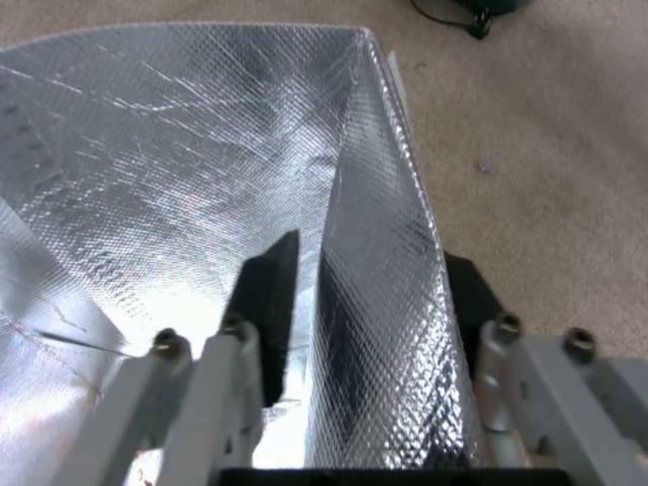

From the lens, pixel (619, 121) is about 0.561 m away.
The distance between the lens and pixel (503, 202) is 0.454 m.
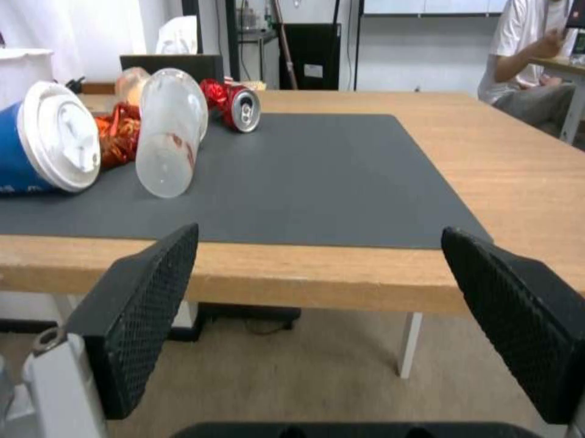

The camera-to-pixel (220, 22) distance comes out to 1.395 m.
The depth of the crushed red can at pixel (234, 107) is 0.479 m.
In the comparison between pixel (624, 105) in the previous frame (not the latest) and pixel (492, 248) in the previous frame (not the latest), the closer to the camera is pixel (492, 248) in the previous frame (not the latest).
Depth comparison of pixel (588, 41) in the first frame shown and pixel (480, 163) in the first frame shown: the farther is pixel (588, 41) in the first frame shown.
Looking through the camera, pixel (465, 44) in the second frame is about 2.595 m away.
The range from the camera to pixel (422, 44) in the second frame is 2.611 m.
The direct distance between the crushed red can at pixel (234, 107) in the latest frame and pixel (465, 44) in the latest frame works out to 2.869 m.
